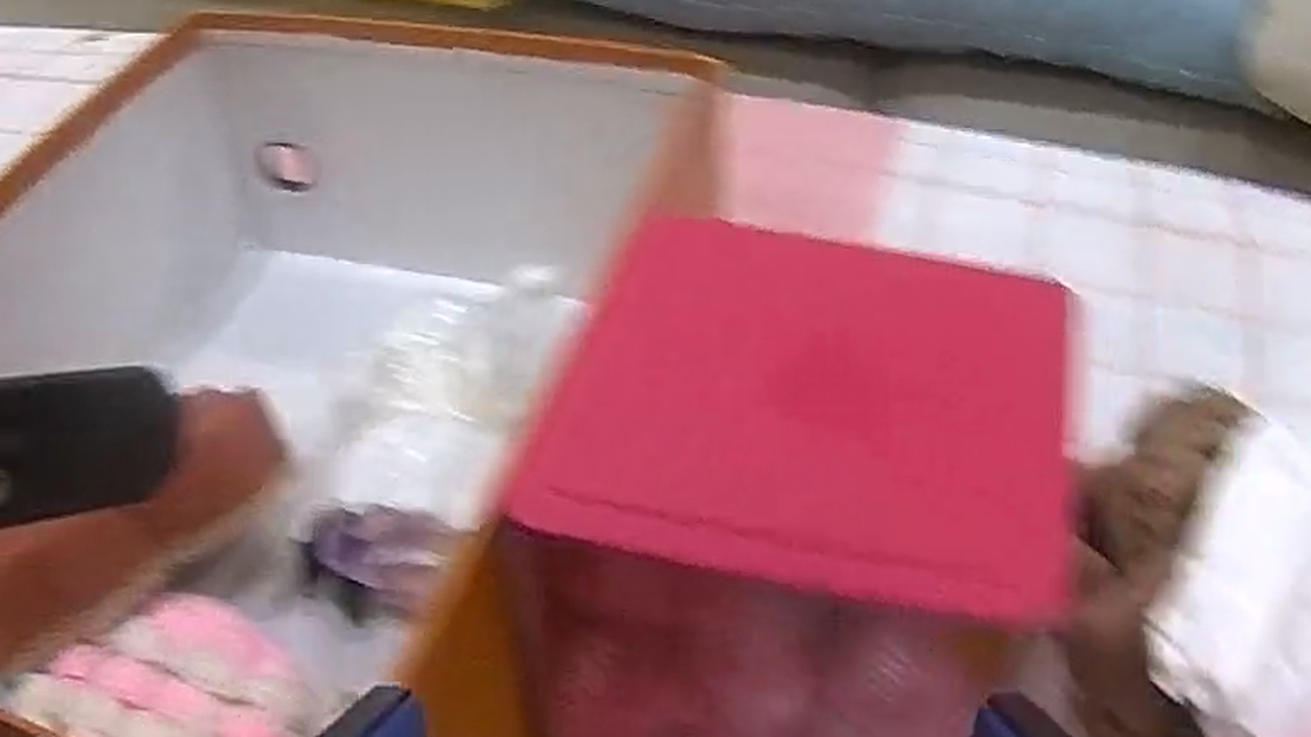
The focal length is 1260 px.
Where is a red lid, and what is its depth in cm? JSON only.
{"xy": [791, 409], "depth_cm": 28.3}
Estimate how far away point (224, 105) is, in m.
0.468
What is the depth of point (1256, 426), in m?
0.359
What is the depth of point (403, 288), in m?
0.497
